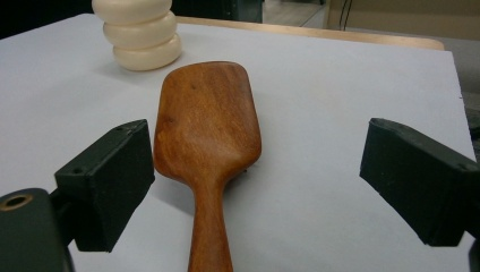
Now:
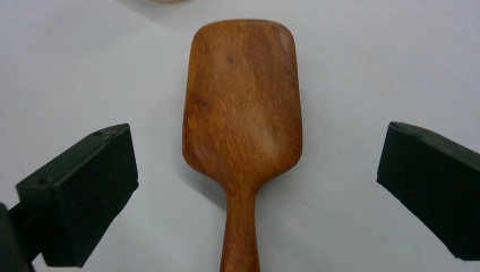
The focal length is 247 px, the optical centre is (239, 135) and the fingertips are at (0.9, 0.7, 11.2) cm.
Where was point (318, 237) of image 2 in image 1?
[291, 228]
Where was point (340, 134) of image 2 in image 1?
[300, 143]
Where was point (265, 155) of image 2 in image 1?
[226, 151]
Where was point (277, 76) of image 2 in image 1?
[234, 94]
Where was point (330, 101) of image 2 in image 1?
[288, 120]
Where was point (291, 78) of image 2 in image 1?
[246, 95]
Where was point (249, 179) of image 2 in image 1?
[213, 172]
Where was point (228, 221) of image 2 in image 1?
[195, 214]
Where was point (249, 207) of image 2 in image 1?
[215, 197]
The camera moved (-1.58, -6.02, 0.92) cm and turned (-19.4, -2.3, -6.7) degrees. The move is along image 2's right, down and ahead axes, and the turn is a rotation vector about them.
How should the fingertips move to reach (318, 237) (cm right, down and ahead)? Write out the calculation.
Same point in image 1: (291, 228)
Lens distortion: small
With the camera's turn undone = (291, 228) rotated by (19.4, 2.3, 6.7) degrees = (292, 146)
Shift in y = 146 − 237 = -91 px
Pixels from centre = 146 − 135 = 11 px
Depth = (focal length × move down − pixels from centre × move ahead) ÷ shift = (247 × (-6.02) − 11 × 0.92) ÷ (-91) = (-1486.94 − 10.12) ÷ (-91) = -1497.06 ÷ (-91) = 16.5 cm
Right of the camera = (x − centre x) × depth ÷ focal length = (318 − 239) × 16.5 ÷ 247 = 5.3 cm
Down from the camera = (y − centre y) × depth ÷ focal length = (237 − 135) × 16.5 ÷ 247 = 6.8 cm
Offset = (right, down, depth) − fingertips = (5.3, 6.8, 16.5) − (0.9, 0.7, 11.2) = (4.4, 6.1, 5.3) cm
Would closing now pinch that exact spot? no
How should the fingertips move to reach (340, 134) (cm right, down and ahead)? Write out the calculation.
Same point in image 1: (300, 143)
Lens distortion: small
With the camera's turn undone = (300, 143) rotated by (19.4, 2.3, 6.7) degrees = (317, 65)
Shift in y = 65 − 134 = -69 px
Pixels from centre = 65 − 135 = -70 px
Depth = (focal length × move down − pixels from centre × move ahead) ÷ shift = (247 × (-6.02) − (-70) × 0.92) ÷ (-69) = (-1486.94 − (-64.4)) ÷ (-69) = -1422.54 ÷ (-69) = 20.6 cm
Right of the camera = (x − centre x) × depth ÷ focal length = (340 − 239) × 20.6 ÷ 247 = 8.4 cm
Down from the camera = (y − centre y) × depth ÷ focal length = (134 − 135) × 20.6 ÷ 247 = -0.1 cm
Offset = (right, down, depth) − fingertips = (8.4, -0.1, 20.6) − (0.9, 0.7, 11.2) = (7.5, -0.8, 9.4) cm
Would closing now pinch that exact spot? no
